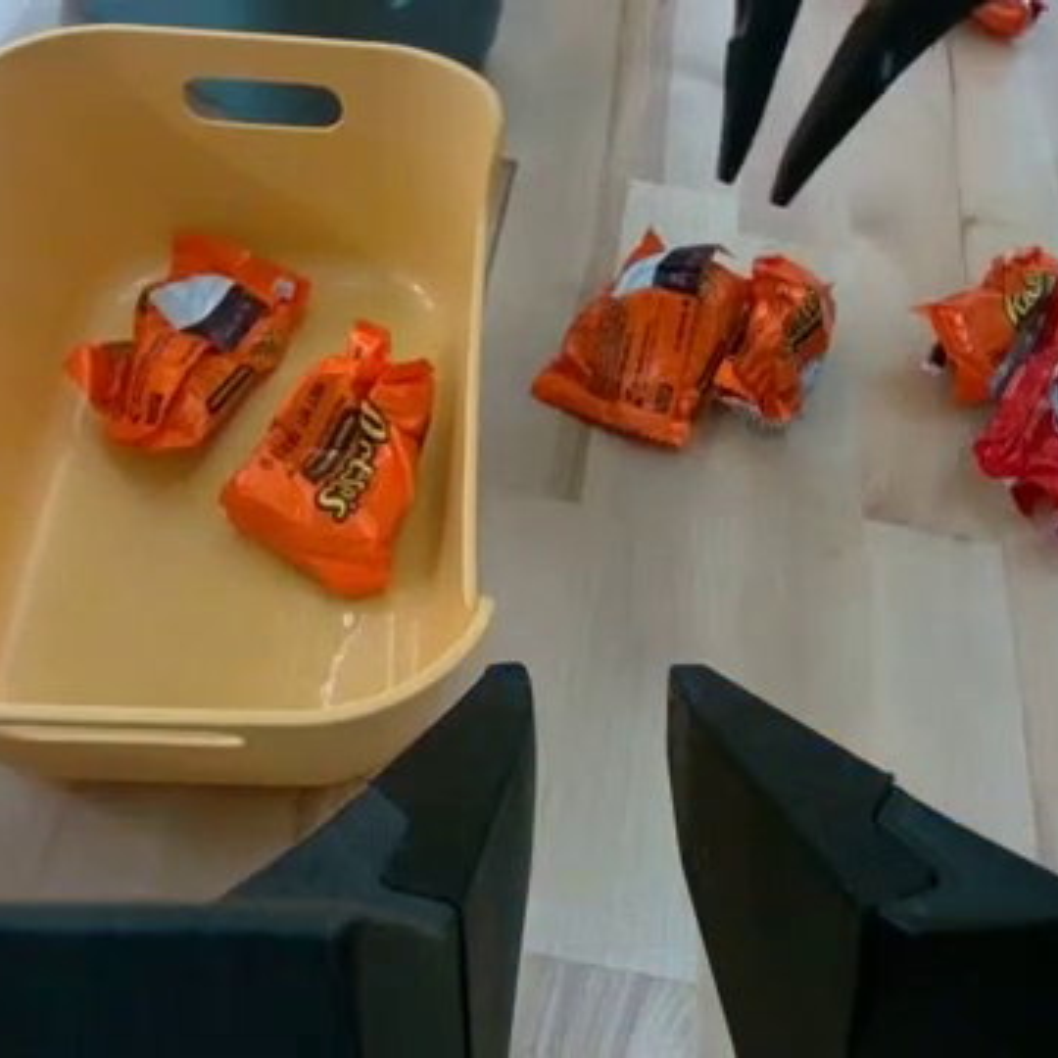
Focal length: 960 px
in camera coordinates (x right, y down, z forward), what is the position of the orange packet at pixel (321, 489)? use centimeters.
(-5.3, -1.3, 25.7)
